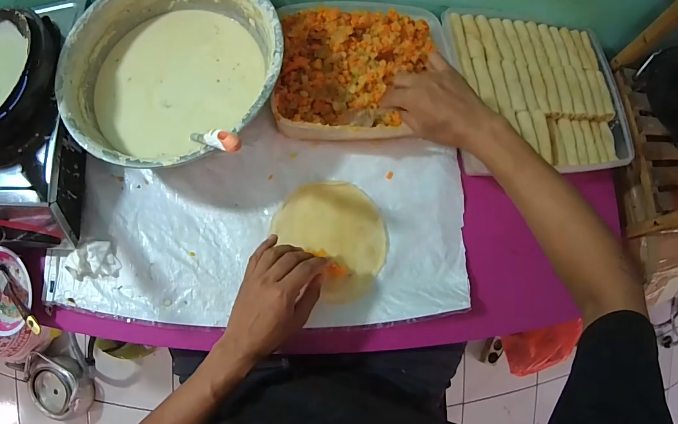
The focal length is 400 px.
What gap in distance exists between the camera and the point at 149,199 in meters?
0.520

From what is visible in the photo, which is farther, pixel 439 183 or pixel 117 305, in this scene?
pixel 439 183

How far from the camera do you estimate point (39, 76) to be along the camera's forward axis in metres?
0.382

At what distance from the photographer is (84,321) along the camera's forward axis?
0.476m

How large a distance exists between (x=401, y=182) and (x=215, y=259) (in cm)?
28.3

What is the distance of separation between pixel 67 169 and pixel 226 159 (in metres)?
0.232

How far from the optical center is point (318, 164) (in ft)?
1.846

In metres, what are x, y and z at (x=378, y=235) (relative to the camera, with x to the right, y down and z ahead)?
(0.055, 0.034, 0.552)

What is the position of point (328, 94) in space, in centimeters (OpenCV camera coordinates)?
(-1.4, -16.9, 56.0)

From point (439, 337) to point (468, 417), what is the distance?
88.4 cm

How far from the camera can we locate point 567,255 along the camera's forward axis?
1.088ft

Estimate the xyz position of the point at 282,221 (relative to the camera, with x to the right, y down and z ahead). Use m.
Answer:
(-0.076, 0.014, 0.537)

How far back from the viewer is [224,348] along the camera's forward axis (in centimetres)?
41.3

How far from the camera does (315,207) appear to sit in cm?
55.3

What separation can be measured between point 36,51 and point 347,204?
0.478 m

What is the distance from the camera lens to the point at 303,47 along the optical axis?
55.8cm

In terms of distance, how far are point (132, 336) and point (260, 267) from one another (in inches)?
9.45

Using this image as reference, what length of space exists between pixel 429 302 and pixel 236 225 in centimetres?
28.5

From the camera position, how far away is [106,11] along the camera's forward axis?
0.455 meters
